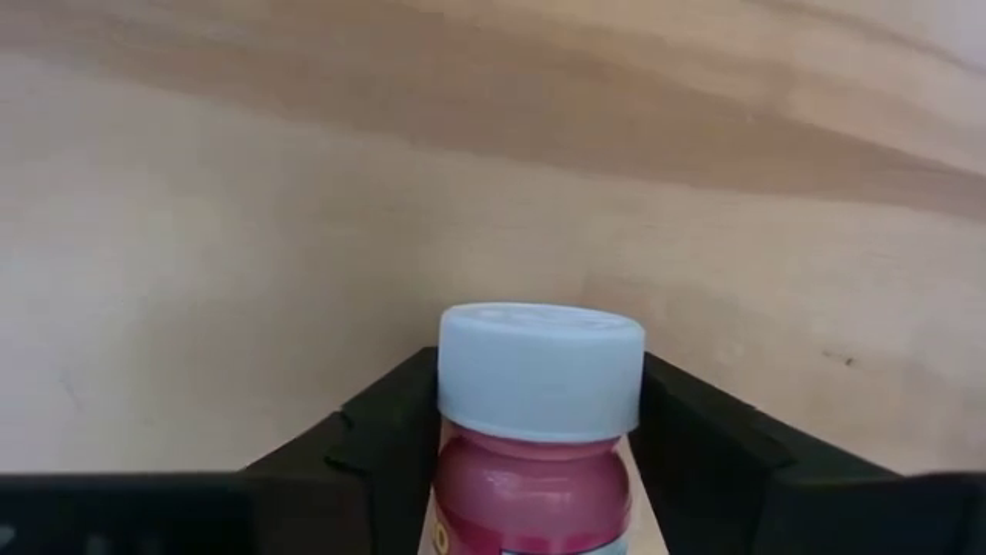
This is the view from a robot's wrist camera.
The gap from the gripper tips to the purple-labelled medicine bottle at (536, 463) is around 0.03m.
